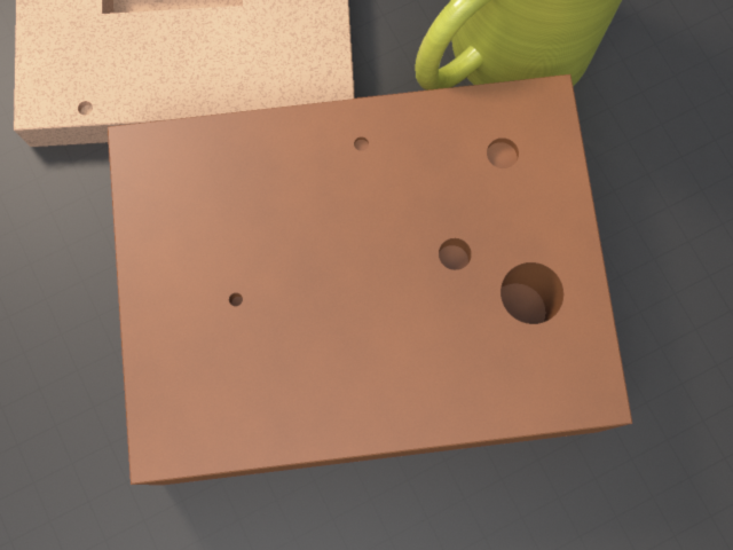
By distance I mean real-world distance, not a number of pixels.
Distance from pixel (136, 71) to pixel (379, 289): 16.2 centimeters
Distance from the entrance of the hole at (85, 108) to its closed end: 0.5 centimeters
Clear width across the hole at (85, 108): 0.7 centimeters
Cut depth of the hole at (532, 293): 4.2 centimeters
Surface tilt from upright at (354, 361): 90 deg
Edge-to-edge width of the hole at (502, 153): 1.3 centimeters
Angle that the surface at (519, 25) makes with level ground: 90 deg
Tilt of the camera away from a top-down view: 12 deg
